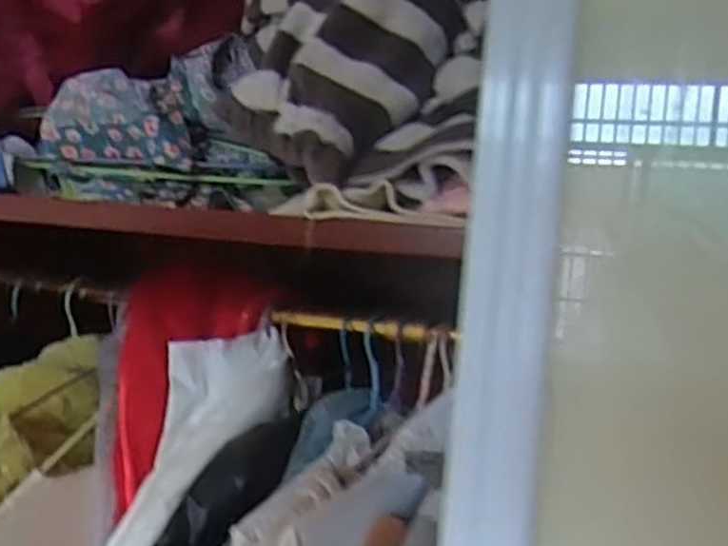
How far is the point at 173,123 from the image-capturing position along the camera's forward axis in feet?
2.11

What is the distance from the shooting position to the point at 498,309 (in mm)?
335

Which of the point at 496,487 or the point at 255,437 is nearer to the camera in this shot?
the point at 496,487

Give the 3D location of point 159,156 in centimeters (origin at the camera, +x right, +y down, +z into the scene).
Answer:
(-16.4, -9.4, 62.0)

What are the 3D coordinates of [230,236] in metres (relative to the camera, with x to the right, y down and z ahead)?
(-0.102, -0.028, 0.588)

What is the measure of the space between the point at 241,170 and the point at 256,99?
0.19 meters

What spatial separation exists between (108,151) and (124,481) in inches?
13.68

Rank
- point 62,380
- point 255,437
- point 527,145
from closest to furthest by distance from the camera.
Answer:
1. point 527,145
2. point 255,437
3. point 62,380

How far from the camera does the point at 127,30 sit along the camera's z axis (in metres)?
0.74

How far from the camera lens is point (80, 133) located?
0.63 m

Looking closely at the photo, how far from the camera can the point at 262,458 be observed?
708mm

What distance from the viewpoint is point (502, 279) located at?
333mm

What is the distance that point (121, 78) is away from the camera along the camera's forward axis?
64.3 centimetres

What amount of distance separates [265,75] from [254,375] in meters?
0.35

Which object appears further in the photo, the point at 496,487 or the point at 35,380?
the point at 35,380

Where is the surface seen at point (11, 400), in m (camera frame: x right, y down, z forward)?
(-0.351, 0.128, 0.778)

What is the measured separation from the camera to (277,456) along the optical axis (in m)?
0.71

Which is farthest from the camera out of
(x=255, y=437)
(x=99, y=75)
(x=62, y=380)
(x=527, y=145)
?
(x=62, y=380)

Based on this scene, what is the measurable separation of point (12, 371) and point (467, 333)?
59.9 centimetres

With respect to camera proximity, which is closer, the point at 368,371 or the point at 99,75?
the point at 99,75

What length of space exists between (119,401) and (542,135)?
0.60 metres

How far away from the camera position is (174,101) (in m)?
0.65

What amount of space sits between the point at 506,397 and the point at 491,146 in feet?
0.37
